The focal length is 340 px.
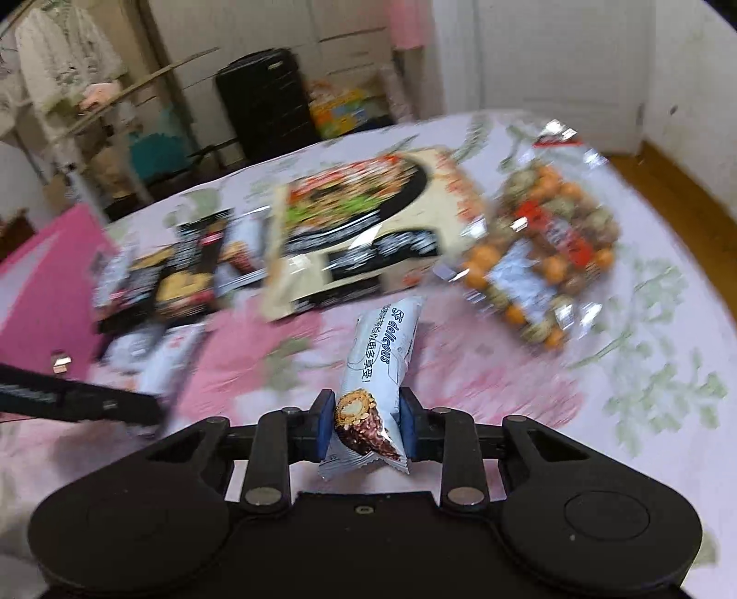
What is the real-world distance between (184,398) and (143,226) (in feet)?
1.138

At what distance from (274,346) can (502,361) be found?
141mm

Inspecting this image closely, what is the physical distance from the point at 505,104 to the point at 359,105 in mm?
758

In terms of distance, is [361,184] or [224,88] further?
[224,88]

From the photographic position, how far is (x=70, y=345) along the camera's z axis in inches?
9.36

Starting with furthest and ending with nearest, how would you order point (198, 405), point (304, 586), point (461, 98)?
point (461, 98), point (198, 405), point (304, 586)

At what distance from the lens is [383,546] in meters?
0.046

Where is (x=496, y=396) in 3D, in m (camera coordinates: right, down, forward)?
(0.069, 0.039, 0.168)

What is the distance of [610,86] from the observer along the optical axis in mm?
873

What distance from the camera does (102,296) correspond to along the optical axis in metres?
0.261

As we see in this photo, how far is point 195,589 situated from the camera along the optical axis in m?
0.034

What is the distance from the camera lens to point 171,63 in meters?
1.081

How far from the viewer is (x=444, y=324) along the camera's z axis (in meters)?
0.207

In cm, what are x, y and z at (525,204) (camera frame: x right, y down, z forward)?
(10.2, -7.3, 19.2)

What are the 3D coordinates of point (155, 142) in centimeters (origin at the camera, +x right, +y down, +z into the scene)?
(-91.7, -78.4, 116.6)

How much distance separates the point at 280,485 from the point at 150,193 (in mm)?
1589

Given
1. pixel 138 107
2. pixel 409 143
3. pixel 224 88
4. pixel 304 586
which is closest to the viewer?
pixel 304 586

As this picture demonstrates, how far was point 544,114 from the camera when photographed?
1.024 m

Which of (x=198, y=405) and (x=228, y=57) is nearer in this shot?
(x=198, y=405)

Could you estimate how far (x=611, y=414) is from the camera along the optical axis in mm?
145

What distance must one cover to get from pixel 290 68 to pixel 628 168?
1.498 metres

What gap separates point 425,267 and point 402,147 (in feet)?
0.755

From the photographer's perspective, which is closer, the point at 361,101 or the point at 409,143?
the point at 409,143
